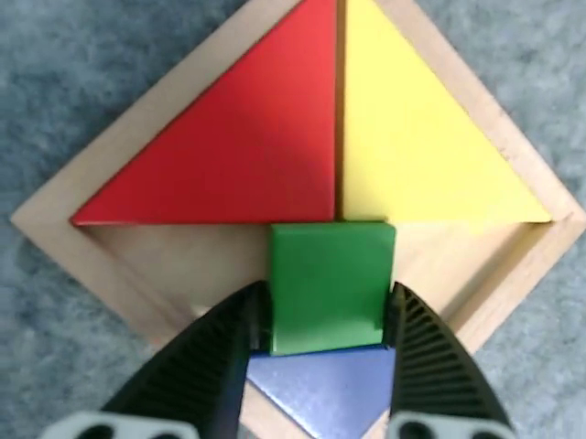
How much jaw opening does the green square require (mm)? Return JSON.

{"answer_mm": 33}

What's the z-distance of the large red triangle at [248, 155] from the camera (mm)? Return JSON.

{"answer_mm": 111}

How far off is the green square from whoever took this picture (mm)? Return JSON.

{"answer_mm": 111}

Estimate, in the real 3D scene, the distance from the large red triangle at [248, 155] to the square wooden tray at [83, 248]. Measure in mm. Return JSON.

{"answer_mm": 50}

